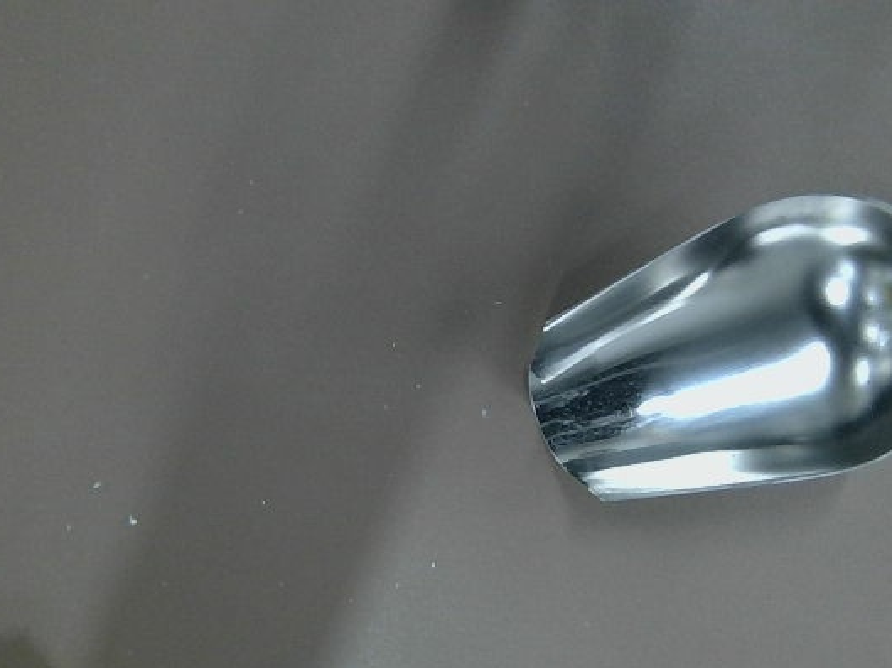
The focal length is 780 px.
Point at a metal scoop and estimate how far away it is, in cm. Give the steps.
Position in the image: (786, 346)
Edge pixels: (765, 205), (804, 479)
Span in the image = √((804 − 765)² + (479 − 205)²) = 277 px
Real span ≈ 9.9 cm
Depth = focal length × real span ÷ span in the image = 780 × 9.9 ÷ 277 = 27.9 cm
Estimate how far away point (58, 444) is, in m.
0.298
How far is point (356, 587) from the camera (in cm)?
30.1
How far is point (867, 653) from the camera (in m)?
0.302
